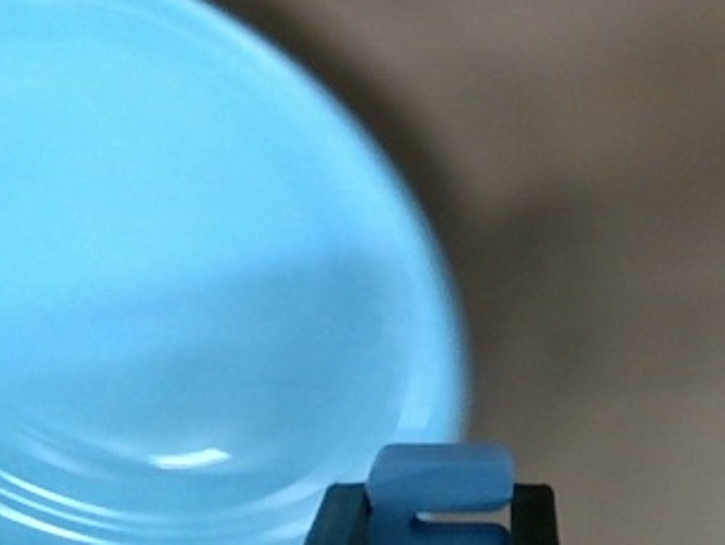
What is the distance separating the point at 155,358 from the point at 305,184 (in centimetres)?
7.0

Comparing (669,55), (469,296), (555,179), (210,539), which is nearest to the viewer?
(669,55)

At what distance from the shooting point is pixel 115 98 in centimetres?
21.7

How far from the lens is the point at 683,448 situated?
0.791 ft

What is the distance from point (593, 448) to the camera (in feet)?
0.810

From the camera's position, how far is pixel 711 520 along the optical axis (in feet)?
0.826

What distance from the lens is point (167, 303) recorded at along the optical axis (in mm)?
244

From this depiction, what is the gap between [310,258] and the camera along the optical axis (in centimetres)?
22.6

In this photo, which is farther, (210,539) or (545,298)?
(210,539)

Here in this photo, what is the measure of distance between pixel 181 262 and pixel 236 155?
35 millimetres

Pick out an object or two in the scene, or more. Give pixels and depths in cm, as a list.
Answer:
- round blue plate (60,298): 25.1 cm

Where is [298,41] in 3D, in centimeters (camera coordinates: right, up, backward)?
(-1.4, 5.1, -20.5)

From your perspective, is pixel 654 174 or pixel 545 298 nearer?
pixel 654 174

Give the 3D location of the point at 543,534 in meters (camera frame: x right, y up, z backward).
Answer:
(0.028, -0.040, -0.142)

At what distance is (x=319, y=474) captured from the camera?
256 mm

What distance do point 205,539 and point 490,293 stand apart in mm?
112

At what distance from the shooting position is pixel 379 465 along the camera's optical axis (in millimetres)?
151

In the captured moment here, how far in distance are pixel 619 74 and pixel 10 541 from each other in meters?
0.217
